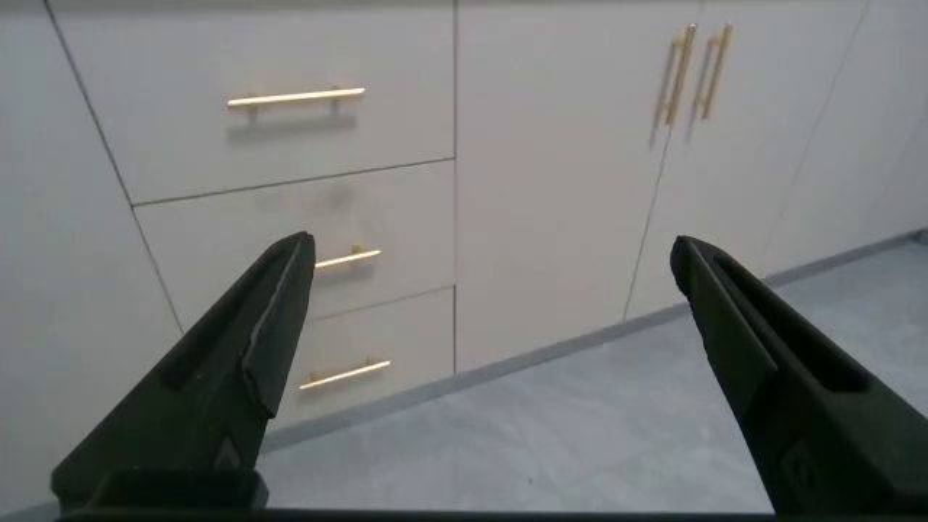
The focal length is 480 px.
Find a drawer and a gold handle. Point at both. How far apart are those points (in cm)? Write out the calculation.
Drawer: at (171, 57), depth: about 49.9 cm
Gold handle: at (374, 364), depth: about 87.0 cm
Offset across the image: about 43.2 cm
Depth offset = 87.0 - 49.9 = 37.1 cm
Distance = sqrt(offset across the image^2 + depth offset^2) = sqrt(43.2^2 + 37.1^2) = 56.9 cm
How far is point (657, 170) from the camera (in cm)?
90.5
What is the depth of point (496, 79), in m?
0.67
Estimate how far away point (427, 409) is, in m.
0.93
